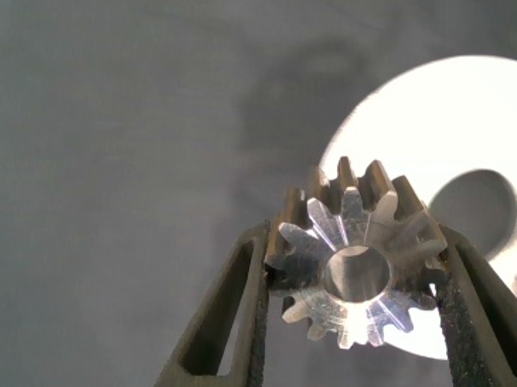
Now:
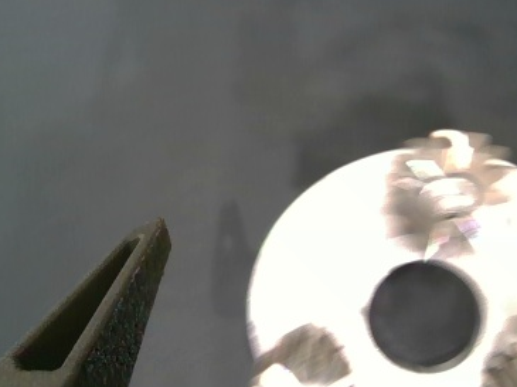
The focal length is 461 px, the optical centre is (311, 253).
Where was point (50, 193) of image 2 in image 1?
[109, 96]
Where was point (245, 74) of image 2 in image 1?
out of view
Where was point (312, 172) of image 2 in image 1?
[375, 82]
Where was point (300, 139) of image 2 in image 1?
[367, 49]
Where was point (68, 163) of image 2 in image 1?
[130, 65]
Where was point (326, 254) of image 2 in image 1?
[387, 160]
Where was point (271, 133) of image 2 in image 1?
[339, 42]
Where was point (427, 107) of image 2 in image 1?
[484, 23]
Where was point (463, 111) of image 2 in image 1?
[516, 29]
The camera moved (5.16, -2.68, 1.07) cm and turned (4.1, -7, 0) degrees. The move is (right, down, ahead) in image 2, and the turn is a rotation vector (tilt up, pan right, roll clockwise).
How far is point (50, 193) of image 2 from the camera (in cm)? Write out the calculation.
Same point in image 1: (109, 96)
Lens distortion: small
With the camera's turn undone = (109, 96) rotated by (-4.1, 7, 0) degrees = (176, 138)
Disparity in x = 176 - 50 = 126 px
Pixels from centre = 176 - 311 = -135 px
Depth = (focal length * move right - pixels from centre * move ahead) / disparity = (461 * 5.16 - (-135) * 1.07) / 126 = (2378.76 - (-144.45)) / 126 = 2523.21 / 126 = 20.0 cm
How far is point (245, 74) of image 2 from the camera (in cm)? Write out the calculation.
Same point in image 1: out of view, so can't triangulate
Depth by eye ≈ 18.0 cm
